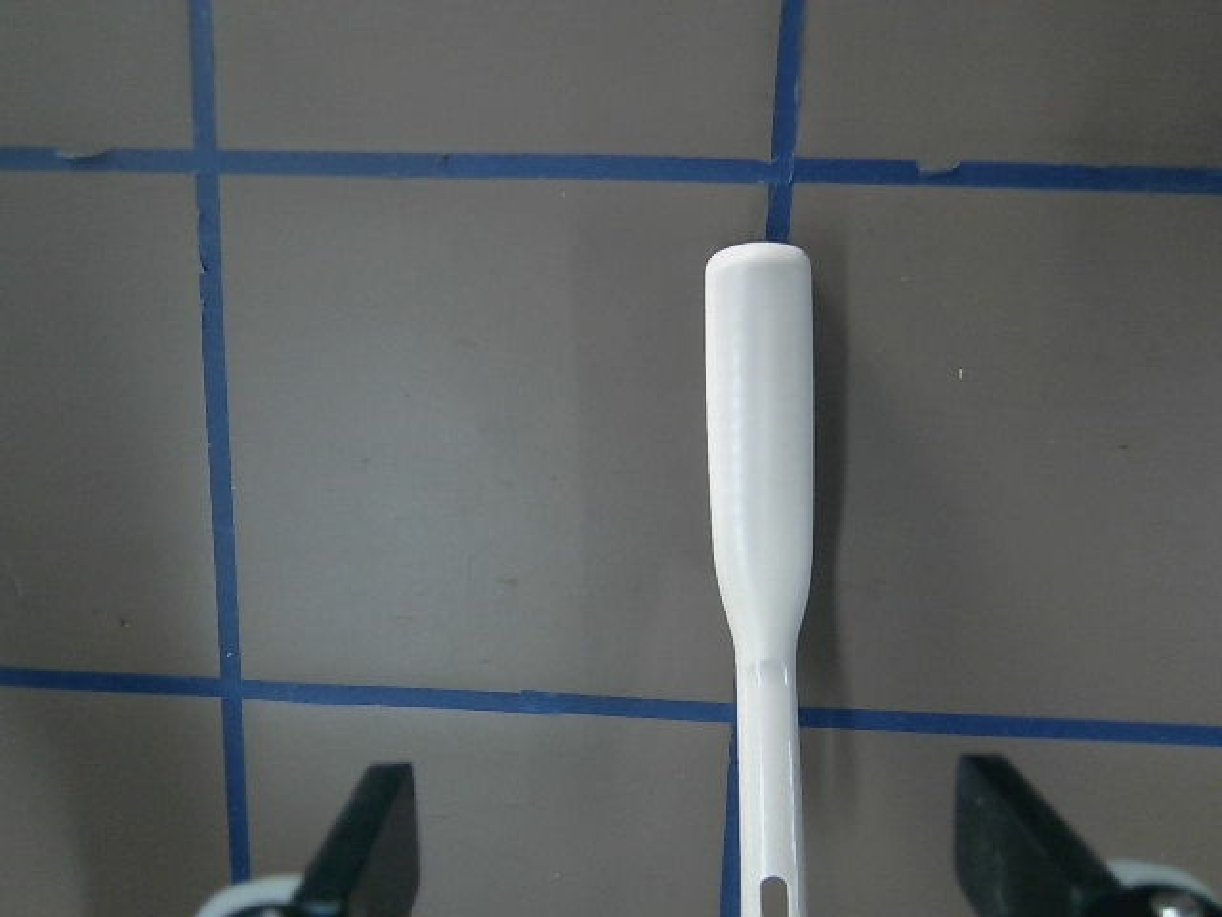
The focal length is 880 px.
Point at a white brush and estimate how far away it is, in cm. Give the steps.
Position in the image: (757, 285)
Edge pixels: (718, 579), (808, 579)
Span in pixels = 808 - 718 = 90 px
Real span ≈ 3.4 cm
Distance from the camera = focal length * real span / span in pixels = 880 * 3.4 / 90 = 33.2 cm
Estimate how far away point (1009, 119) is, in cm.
35.2
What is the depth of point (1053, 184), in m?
0.356
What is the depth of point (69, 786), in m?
0.434
